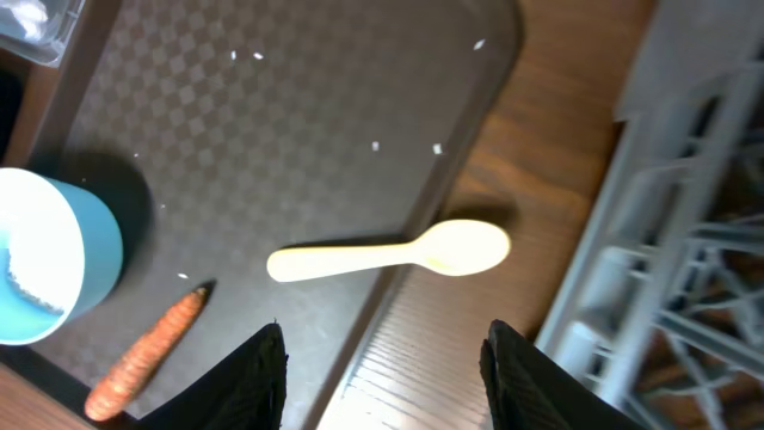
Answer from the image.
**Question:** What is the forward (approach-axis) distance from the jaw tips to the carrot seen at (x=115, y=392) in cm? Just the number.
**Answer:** 12.5

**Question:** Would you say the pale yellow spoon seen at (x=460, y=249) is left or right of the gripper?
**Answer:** right

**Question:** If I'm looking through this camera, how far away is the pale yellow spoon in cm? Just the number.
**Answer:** 24.8

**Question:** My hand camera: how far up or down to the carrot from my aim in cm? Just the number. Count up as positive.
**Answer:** -16.2

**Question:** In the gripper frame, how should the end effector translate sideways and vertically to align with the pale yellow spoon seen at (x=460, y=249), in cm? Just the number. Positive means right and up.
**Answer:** 5.1, -5.3

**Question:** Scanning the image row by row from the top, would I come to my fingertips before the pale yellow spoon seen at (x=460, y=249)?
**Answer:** no

